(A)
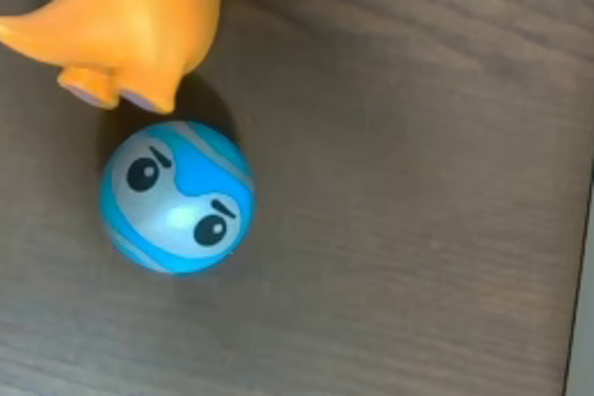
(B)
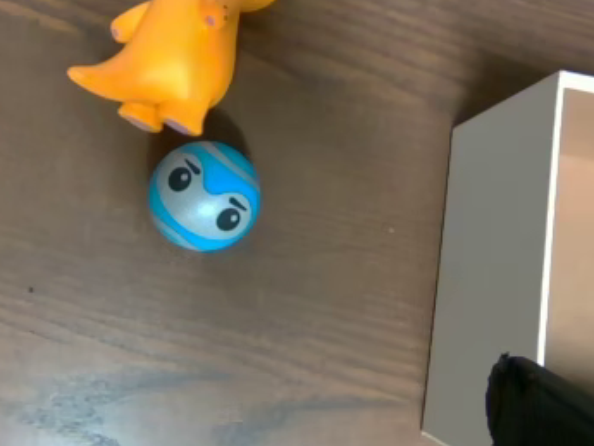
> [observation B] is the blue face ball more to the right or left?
Left.
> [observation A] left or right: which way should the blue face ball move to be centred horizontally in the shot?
Right.
